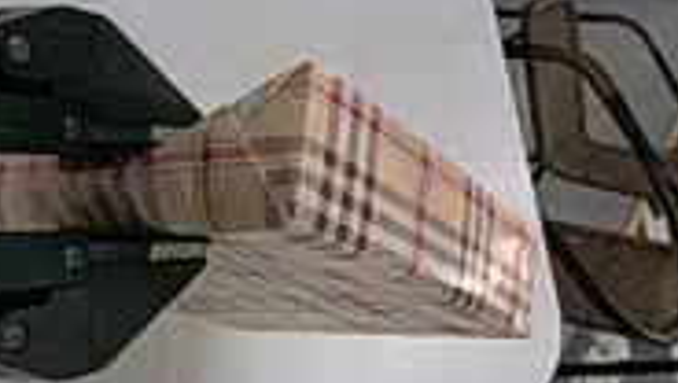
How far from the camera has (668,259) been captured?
4.757ft

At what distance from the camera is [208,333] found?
28.7cm

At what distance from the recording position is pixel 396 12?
418mm

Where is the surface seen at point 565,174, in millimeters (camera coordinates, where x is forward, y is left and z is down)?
(1818, -528, -39)

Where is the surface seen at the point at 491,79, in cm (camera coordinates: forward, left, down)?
(51.5, -10.0, -7.4)

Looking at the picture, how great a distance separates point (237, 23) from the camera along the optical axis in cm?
31.4

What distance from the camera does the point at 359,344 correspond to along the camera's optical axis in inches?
14.18

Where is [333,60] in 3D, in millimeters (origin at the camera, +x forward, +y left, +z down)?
(365, 1, -58)

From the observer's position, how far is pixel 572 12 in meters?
1.934

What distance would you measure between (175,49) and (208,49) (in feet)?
0.053

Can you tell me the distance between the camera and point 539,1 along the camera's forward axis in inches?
68.07

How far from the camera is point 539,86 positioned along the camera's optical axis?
1.681m

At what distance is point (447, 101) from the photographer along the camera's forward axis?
45.6 cm

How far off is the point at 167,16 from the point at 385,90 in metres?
0.139
